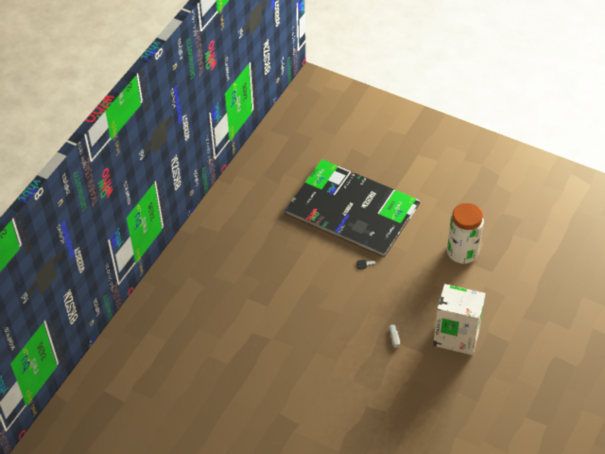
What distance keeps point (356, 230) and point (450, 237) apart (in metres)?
0.204

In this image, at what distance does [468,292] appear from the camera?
8.089 feet

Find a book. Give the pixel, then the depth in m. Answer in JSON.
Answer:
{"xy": [353, 207], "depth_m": 2.748}

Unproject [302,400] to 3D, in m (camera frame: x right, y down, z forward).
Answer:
(0.001, 0.332, 2.475)

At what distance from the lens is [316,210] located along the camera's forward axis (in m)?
2.745

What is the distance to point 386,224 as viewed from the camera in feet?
8.917

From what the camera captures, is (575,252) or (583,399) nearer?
(583,399)

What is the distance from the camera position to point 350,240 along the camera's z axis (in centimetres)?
270.6

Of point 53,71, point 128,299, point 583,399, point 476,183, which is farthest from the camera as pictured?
point 53,71

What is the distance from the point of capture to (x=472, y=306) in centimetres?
244.5

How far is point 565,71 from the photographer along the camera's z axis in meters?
4.009

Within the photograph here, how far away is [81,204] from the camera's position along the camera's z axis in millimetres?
2320

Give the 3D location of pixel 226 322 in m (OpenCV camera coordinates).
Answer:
(-0.153, 0.190, 2.590)

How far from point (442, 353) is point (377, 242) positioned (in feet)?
0.951

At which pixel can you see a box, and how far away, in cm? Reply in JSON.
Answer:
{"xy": [458, 319], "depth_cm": 245.0}

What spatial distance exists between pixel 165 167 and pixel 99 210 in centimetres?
23.2

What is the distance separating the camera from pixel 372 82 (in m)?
3.994

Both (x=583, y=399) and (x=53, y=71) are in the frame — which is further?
(x=53, y=71)

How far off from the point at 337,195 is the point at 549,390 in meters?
0.623
